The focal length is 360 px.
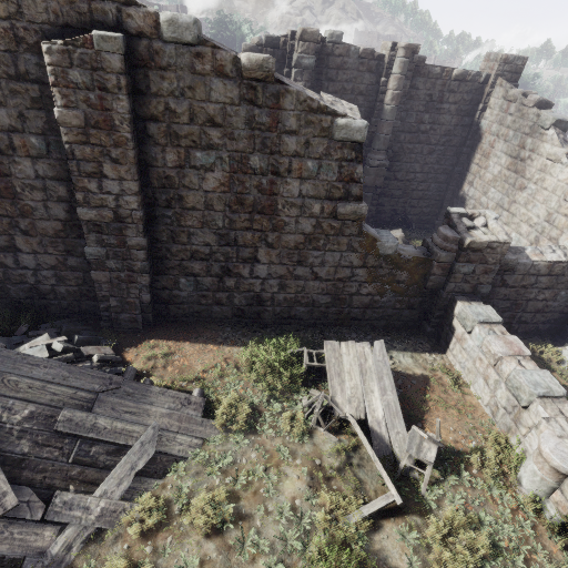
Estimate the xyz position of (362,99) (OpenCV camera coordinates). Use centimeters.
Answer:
(359, -844, 1573)

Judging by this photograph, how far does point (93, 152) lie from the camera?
7.11 meters

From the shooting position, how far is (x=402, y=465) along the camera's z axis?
6.95m

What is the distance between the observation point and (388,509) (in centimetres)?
645

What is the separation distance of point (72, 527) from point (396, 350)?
26.7 feet

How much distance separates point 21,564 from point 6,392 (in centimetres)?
253

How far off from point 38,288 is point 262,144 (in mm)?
6891

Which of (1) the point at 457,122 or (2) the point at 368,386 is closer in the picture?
(2) the point at 368,386

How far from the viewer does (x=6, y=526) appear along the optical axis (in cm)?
534

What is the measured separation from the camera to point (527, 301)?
10895mm

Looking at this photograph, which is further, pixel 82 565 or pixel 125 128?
pixel 125 128

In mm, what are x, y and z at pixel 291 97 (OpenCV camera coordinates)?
(159, -3850, 7135)

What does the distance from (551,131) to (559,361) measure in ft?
26.9

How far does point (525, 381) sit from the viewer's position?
741 centimetres

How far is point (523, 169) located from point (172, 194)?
44.3ft

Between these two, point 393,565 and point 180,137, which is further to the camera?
point 180,137

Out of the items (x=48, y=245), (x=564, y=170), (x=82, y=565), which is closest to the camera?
(x=82, y=565)

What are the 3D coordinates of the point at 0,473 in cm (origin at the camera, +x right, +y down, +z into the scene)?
(-419, 279, 553)

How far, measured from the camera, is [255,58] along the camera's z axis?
663 cm

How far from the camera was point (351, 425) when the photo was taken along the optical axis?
25.9ft

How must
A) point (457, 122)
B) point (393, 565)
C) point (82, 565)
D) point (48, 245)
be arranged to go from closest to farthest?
point (82, 565) → point (393, 565) → point (48, 245) → point (457, 122)

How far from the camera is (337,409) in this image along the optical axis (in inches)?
306

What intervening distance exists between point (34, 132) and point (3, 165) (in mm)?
1075
